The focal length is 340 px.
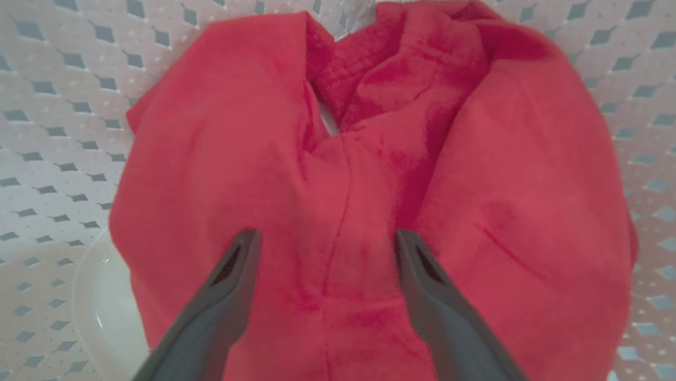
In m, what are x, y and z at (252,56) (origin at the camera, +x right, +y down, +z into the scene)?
(-0.032, -0.050, 0.125)

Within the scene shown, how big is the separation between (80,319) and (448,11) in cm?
25.1

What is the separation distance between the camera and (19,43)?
90mm

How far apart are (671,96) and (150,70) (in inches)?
6.91

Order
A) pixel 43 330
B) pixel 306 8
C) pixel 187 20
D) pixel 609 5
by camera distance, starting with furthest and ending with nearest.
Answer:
pixel 43 330
pixel 306 8
pixel 187 20
pixel 609 5

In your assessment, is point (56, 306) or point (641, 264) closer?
point (641, 264)

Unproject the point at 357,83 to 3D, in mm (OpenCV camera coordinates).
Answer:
(9, -48, 152)

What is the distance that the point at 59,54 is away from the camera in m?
0.10

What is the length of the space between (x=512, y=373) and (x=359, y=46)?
13.4 centimetres

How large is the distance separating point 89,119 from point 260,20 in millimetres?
76

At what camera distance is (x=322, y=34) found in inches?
5.68

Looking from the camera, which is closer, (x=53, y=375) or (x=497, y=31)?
(x=497, y=31)

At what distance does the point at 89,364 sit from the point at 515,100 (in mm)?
249

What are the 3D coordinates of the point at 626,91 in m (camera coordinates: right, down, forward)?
(0.094, -0.032, 0.107)

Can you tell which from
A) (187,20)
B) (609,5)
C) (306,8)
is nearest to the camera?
(609,5)

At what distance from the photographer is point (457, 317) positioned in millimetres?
71

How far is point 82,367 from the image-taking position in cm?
17.9

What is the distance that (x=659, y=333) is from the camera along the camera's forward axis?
123mm

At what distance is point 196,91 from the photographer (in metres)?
0.12

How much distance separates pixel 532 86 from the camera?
11.4 cm

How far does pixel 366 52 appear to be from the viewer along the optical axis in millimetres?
150

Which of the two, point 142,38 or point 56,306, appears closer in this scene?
point 142,38

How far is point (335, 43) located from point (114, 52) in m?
0.09
